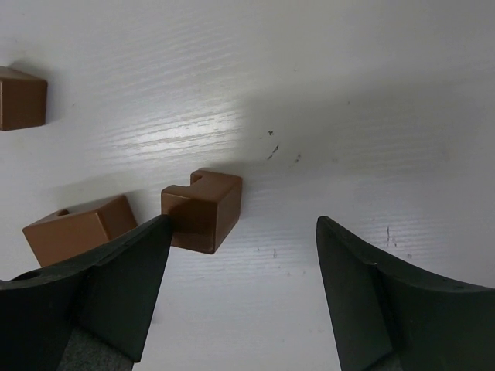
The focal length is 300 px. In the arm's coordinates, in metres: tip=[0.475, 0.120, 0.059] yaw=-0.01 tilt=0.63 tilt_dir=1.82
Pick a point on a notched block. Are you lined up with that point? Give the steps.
Notched block: pixel (203, 210)
Where the gripper would land if lowered straight down: (257, 197)
Gap right in the picture ≈ -0.017 m
Gap up in the picture ≈ 0.008 m (as if seen from straight overhead; perspective puts the point's pixel below the landing spot)
Picture right, in the arm's axes = (cos(yaw), sin(yaw)) = (cos(-0.01), sin(-0.01)) = (1.000, -0.010)
Picture up, in the arm's axes = (-sin(yaw), cos(yaw)) = (0.010, 1.000)
Move = gap right × picture right + gap up × picture up = -0.017 × (1.000, -0.010) + 0.008 × (0.010, 1.000) = (-0.017, 0.008) m
Target = tip + move = (0.475, 0.120) + (-0.017, 0.008) = (0.458, 0.128) m
Length of the move = √((-0.017)² + 0.008²) = 0.019 m
Lined up (within 0.02 m)? 0.019 < 0.02, so yes
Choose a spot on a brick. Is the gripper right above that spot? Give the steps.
Brick: pixel (76, 228)
Where the gripper would land if lowered straight down: (257, 197)
Gap right in the picture ≈ -0.103 m
Gap up in the picture ≈ -0.015 m
Picture right, in the arm's axes = (cos(yaw), sin(yaw)) = (cos(-0.01), sin(-0.01)) = (1.000, -0.010)
Picture up, in the arm's axes = (-sin(yaw), cos(yaw)) = (0.010, 1.000)
Move = gap right × picture right + gap up × picture up = -0.103 × (1.000, -0.010) + (-0.015) × (0.010, 1.000) = (-0.103, -0.014) m
Target = tip + move = (0.475, 0.120) + (-0.103, -0.014) = (0.372, 0.106) m
Length of the move = √((-0.103)² + (-0.014)²) = 0.104 m
Lined up (within 0.02 m)? 0.104 ≥ 0.02, so no
